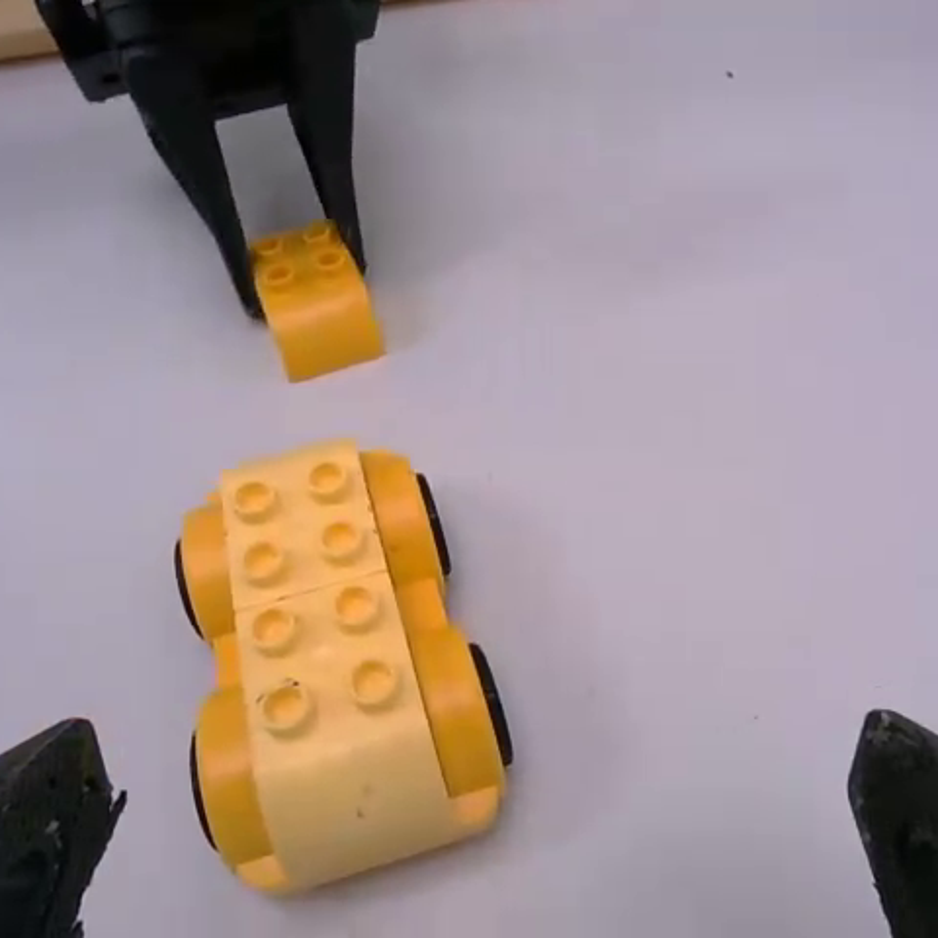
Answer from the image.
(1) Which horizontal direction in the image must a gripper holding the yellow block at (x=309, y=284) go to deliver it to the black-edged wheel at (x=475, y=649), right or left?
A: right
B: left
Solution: A
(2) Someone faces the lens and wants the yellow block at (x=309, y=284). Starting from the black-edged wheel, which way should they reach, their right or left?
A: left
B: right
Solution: B
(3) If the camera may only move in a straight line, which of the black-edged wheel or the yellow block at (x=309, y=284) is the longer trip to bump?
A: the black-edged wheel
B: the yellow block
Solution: B
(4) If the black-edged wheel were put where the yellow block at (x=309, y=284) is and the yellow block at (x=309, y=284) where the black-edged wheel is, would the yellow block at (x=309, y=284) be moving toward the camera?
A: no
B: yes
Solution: B
